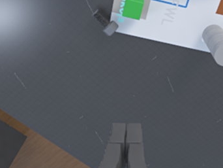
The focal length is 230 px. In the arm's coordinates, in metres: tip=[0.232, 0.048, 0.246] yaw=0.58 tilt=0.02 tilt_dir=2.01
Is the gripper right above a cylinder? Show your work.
Cylinder: pixel (221, 45)
Where the gripper would land: (137, 16)
Offset right in the picture ≈ 0.128 m
Offset up in the picture ≈ -0.027 m
Picture right, in the arm's axes = (cos(yaw), sin(yaw)) = (cos(0.58), sin(0.58)) = (0.836, 0.548)
Picture up, in the arm's axes = (-sin(yaw), cos(yaw)) = (-0.548, 0.836)
Move = offset right * picture right + offset up * picture up = 0.128 * (0.836, 0.548) + (-0.027) * (-0.548, 0.836) = (0.122, 0.048) m
Target = tip + move = (0.232, 0.048) + (0.122, 0.048) = (0.354, 0.096) m
Distance to move = sqrt(0.122^2 + 0.048^2) = 0.131 m
Lined up (within 0.02 m)? 0.131 >= 0.02, so no
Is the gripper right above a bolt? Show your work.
Bolt: pixel (107, 23)
Where the gripper would land: (137, 16)
Offset right in the picture ≈ -0.053 m
Offset up in the picture ≈ -0.018 m
Picture right, in the arm's axes = (cos(yaw), sin(yaw)) = (cos(0.58), sin(0.58)) = (0.836, 0.548)
Picture up, in the arm's axes = (-sin(yaw), cos(yaw)) = (-0.548, 0.836)
Move = offset right * picture right + offset up * picture up = -0.053 * (0.836, 0.548) + (-0.018) * (-0.548, 0.836) = (-0.034, -0.044) m
Target = tip + move = (0.232, 0.048) + (-0.034, -0.044) = (0.198, 0.004) m
Distance to move = sqrt((-0.034)^2 + (-0.044)^2) = 0.056 m
Lined up (within 0.02 m)? 0.056 >= 0.02, so no
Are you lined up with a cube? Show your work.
Cube: pixel (133, 7)
Where the gripper would land: (137, 16)
Offset right in the picture ≈ -0.007 m
Offset up in the picture ≈ 0.015 m
Picture right, in the arm's axes = (cos(yaw), sin(yaw)) = (cos(0.58), sin(0.58)) = (0.836, 0.548)
Picture up, in the arm's axes = (-sin(yaw), cos(yaw)) = (-0.548, 0.836)
Move = offset right * picture right + offset up * picture up = -0.007 * (0.836, 0.548) + 0.015 * (-0.548, 0.836) = (-0.014, 0.009) m
Target = tip + move = (0.232, 0.048) + (-0.014, 0.009) = (0.218, 0.057) m
Distance to move = sqrt((-0.014)^2 + 0.009^2) = 0.017 m
Lined up (within 0.02 m)? 0.017 < 0.02, so yes
